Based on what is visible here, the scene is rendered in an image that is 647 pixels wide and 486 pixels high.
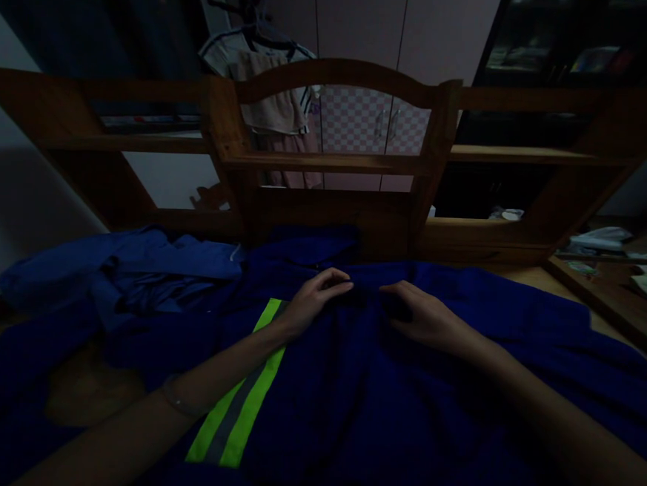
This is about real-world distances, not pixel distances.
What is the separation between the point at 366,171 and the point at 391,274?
9.23 inches

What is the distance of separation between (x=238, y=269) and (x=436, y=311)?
340 mm

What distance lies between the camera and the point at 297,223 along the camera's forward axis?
1.910ft

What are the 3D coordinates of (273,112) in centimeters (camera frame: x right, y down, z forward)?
(-22.6, -80.5, 108.1)

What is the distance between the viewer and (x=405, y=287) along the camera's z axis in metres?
0.304

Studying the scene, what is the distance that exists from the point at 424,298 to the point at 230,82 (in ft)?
1.781

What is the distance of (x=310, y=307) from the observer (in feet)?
0.969

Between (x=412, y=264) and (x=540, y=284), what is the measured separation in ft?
0.871

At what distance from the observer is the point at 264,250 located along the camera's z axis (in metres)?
0.442

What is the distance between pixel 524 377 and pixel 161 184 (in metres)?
1.327

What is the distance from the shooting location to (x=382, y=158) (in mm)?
403

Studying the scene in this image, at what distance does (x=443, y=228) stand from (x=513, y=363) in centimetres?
31.9

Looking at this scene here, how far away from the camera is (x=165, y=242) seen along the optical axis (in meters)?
0.429

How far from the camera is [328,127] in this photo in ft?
4.563

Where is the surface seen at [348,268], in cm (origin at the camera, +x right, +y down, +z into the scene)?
(4.6, 5.9, 40.6)

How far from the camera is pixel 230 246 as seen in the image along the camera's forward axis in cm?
46.6

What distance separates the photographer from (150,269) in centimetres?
39.5

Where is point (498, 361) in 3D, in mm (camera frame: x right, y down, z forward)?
(189, 169, 232)
